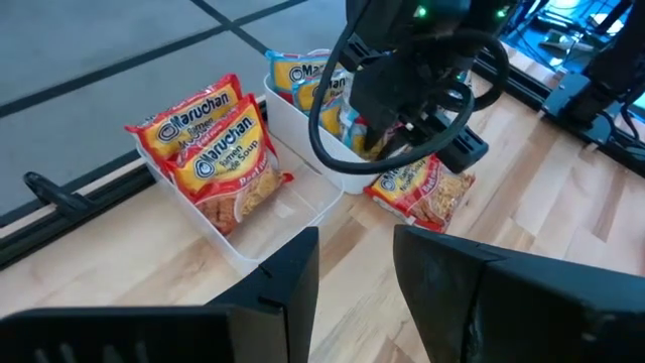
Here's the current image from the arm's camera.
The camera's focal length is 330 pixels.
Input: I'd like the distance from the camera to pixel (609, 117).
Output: 627 millimeters
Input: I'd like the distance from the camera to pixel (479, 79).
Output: 687 millimeters
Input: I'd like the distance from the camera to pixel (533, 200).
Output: 508 millimeters
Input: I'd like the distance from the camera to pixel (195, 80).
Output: 1645 millimeters
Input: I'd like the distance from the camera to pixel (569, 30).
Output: 2673 millimeters
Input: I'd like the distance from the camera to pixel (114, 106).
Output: 1460 millimeters
